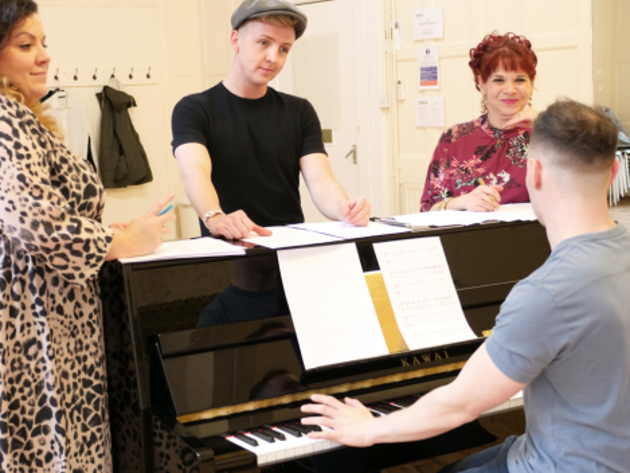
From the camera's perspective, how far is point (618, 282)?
50.5 inches

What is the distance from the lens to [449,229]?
6.84ft

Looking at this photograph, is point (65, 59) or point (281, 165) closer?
point (281, 165)

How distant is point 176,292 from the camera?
1.71 metres

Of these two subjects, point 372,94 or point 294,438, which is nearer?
point 294,438

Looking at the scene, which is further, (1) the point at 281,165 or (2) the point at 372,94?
(2) the point at 372,94

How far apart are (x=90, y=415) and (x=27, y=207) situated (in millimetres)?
495

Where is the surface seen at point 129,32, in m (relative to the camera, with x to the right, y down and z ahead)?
(-1.57, -1.73, 6.36)

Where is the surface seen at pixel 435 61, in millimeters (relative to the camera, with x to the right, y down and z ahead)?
(811, -1179, 5135)

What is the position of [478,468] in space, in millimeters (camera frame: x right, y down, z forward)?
(331, 469, 1552)

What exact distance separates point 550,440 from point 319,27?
4854 mm

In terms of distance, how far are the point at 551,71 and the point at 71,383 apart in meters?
3.78

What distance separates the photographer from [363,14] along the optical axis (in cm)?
548

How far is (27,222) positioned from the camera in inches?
59.2

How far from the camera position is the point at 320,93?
5873 mm

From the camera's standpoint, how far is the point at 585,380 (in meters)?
1.30

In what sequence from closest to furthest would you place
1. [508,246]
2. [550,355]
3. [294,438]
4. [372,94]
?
[550,355] → [294,438] → [508,246] → [372,94]

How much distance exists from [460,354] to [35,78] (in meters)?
1.23

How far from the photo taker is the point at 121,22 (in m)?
6.31

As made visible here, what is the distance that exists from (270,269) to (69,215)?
1.63 feet

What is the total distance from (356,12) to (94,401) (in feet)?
14.4

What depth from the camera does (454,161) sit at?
2741 millimetres

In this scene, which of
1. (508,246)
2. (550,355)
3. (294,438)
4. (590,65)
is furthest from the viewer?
(590,65)
